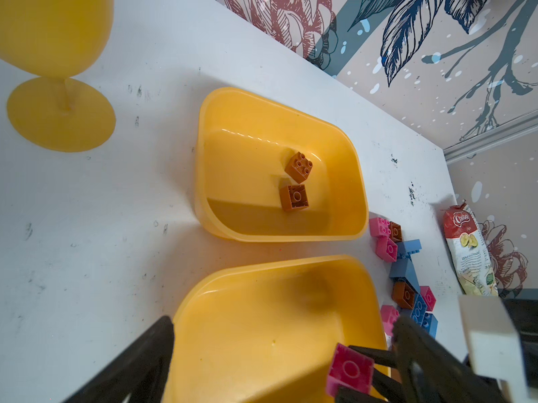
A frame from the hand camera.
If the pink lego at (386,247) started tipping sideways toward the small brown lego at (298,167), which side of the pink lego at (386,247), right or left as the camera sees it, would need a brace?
left
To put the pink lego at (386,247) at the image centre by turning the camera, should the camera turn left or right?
right
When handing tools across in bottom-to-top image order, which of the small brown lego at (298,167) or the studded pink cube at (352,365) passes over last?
the small brown lego
